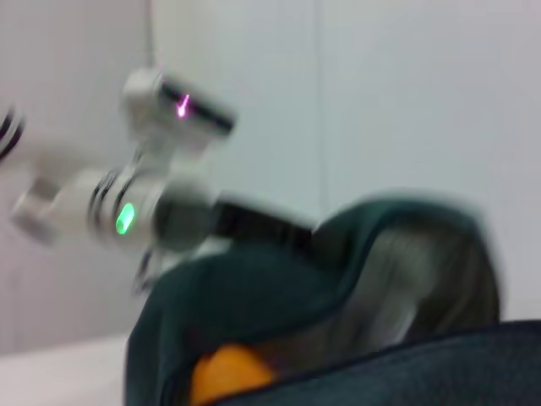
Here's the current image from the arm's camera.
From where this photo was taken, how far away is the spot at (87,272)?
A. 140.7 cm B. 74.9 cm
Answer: A.
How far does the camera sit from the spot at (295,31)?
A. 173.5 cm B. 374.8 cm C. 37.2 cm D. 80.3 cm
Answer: D.
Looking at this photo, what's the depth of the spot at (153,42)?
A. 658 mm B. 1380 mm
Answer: B.
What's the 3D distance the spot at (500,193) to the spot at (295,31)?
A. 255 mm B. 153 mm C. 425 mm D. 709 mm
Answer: C.
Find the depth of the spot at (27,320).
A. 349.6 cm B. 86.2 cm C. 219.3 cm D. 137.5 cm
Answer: D.
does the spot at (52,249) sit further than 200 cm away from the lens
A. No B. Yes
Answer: A.
